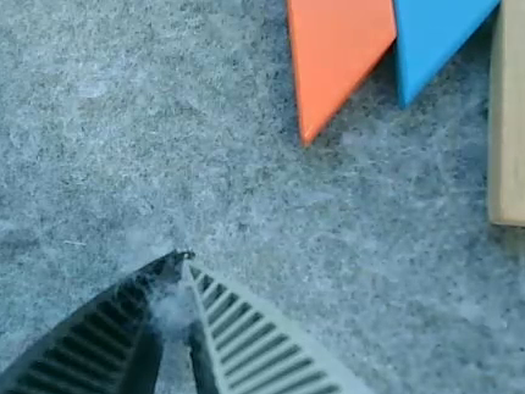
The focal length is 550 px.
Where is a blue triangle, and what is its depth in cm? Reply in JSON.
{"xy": [432, 3], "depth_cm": 13.2}
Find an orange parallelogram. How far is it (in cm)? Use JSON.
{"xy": [337, 9], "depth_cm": 13.5}
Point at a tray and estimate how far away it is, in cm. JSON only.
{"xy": [518, 76], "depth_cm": 12.6}
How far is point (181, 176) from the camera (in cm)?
14.5
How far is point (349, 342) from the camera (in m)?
0.132
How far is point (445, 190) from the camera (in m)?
0.134
